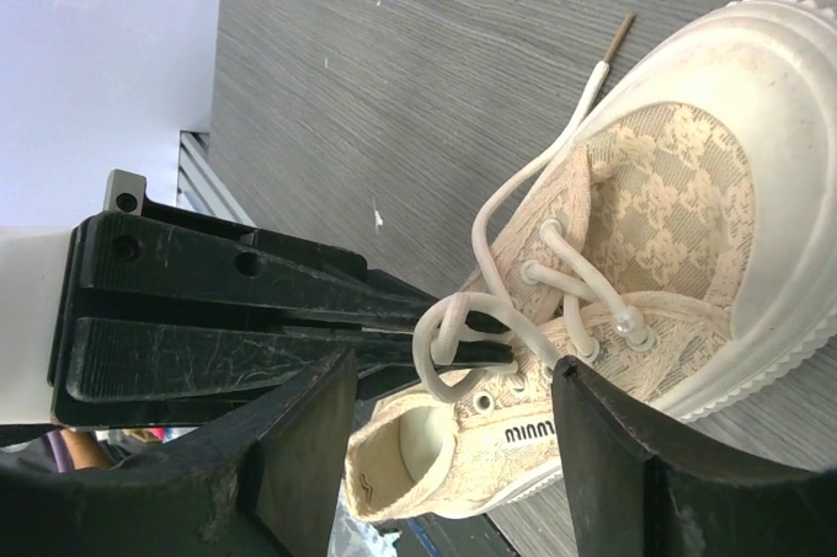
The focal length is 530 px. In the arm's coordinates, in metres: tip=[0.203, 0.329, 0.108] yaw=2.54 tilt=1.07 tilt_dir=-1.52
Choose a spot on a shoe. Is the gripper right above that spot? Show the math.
Shoe: pixel (716, 212)
Going straight down, the gripper lands at: (634, 329)
Error right in the picture ≈ 0.048 m
Error up in the picture ≈ 0.043 m
Picture right, in the arm's axes = (cos(yaw), sin(yaw)) = (cos(2.54), sin(2.54)) = (-0.824, 0.566)
Picture up, in the arm's axes = (-sin(yaw), cos(yaw)) = (-0.566, -0.824)
Move = error right · picture right + error up · picture up = 0.048 · (-0.824, 0.566) + 0.043 · (-0.566, -0.824) = (-0.064, -0.008) m
New position = tip + move = (0.203, 0.329) + (-0.064, -0.008) = (0.139, 0.321) m
Distance to move = √((-0.064)² + (-0.008)²) = 0.064 m
Lined up (within 0.02 m)? 0.064 ≥ 0.02, so no
